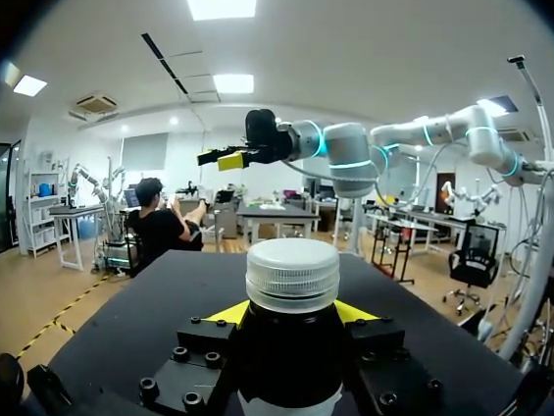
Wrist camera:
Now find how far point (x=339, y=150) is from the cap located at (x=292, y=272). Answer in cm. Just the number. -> 39.9
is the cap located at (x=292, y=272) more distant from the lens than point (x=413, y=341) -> no
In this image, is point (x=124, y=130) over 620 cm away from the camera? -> no
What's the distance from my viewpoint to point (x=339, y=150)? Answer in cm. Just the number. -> 42.5
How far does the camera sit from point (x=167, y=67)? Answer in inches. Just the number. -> 70.6
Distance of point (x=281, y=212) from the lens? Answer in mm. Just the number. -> 1736
